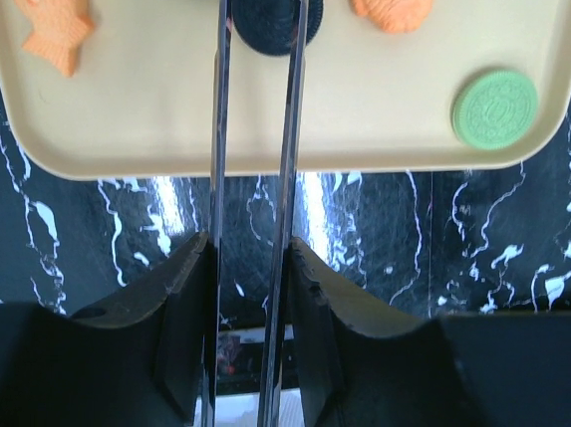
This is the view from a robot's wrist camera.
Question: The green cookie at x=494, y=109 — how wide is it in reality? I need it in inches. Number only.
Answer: 2

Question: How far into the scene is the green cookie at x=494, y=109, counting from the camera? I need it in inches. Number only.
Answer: 9

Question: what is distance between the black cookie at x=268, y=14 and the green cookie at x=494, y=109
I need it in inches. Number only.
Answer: 5

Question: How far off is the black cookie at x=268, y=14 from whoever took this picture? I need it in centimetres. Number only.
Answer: 19

